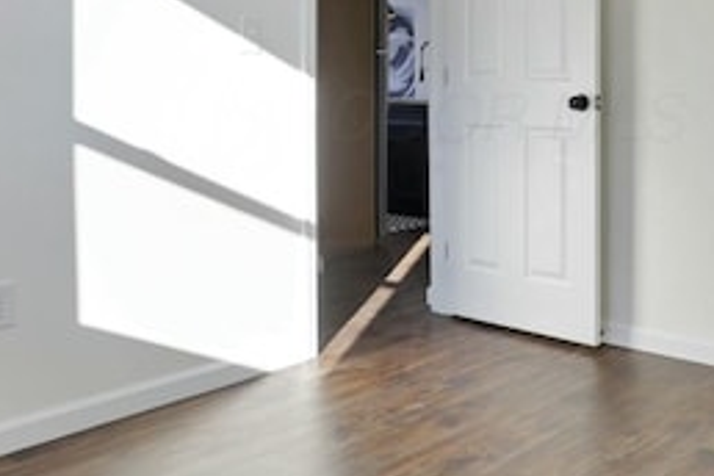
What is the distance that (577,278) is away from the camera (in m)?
3.50

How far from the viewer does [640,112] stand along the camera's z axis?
10.9 feet

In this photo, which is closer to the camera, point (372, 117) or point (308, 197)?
point (308, 197)

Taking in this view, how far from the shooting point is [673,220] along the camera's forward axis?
327 centimetres

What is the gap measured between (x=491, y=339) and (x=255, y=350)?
99 cm

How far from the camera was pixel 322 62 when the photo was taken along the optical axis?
216 inches

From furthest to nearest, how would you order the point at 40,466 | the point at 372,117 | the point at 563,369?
the point at 372,117 → the point at 563,369 → the point at 40,466

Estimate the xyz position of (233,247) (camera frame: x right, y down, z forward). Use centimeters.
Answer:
(-43, 2, 327)

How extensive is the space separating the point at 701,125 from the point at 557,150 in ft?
2.03

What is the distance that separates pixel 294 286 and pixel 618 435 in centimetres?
139

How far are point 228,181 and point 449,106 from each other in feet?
3.99

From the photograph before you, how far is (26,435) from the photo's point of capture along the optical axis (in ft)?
9.37

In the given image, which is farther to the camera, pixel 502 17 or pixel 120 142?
pixel 502 17

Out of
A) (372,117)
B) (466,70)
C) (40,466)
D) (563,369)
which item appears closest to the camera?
(40,466)

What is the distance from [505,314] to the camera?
3.81 metres

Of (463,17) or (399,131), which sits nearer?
(463,17)

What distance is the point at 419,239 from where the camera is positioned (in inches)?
237

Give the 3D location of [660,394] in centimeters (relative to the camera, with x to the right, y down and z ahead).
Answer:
(105, 54, 294)

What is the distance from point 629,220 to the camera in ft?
11.3

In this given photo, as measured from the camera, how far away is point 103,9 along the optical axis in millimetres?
2839

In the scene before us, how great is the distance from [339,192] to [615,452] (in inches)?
133

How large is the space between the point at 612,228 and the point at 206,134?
1.66m

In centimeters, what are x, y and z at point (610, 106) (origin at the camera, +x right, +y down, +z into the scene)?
(105, -54, 343)
